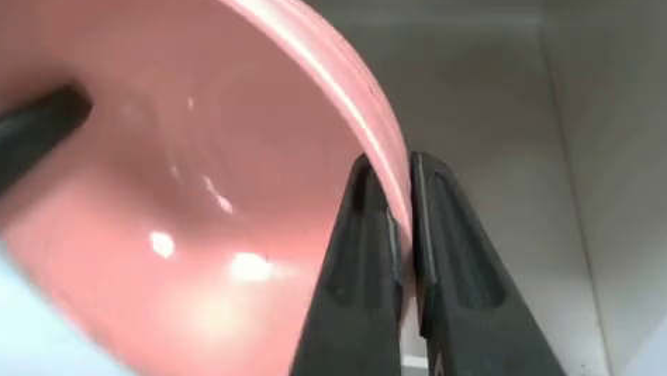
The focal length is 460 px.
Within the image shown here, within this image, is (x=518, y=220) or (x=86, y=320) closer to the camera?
(x=86, y=320)

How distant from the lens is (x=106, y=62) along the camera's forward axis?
0.485 feet

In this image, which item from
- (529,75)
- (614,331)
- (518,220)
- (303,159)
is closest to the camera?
(303,159)

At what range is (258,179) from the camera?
16.4 centimetres

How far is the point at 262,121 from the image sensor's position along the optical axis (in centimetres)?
15.3

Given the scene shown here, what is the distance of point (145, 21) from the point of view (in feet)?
0.45

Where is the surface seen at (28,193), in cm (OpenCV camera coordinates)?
(-10.0, 0.2, 15.9)

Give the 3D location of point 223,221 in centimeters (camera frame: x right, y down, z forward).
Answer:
(-4.0, 1.2, 17.3)

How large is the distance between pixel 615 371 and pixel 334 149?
11.06 inches

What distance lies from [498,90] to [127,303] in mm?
494

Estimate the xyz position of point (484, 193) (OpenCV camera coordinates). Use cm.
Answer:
(14.9, 0.6, 44.6)

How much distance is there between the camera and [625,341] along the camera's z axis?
0.29m

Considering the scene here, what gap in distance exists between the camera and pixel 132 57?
0.481 feet

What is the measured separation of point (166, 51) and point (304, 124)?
47 millimetres

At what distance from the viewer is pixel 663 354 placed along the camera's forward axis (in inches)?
9.31

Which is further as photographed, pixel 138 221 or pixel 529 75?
pixel 529 75

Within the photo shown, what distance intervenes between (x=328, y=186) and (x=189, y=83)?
0.06 meters

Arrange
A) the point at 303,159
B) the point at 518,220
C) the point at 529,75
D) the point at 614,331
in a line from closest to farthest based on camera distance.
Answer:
the point at 303,159 → the point at 614,331 → the point at 518,220 → the point at 529,75

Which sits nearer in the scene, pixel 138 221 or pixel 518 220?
pixel 138 221

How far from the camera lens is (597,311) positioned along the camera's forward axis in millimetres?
340

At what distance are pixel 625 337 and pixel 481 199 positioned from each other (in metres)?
0.18

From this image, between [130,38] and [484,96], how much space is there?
0.48 m

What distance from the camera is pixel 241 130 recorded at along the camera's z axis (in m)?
0.16
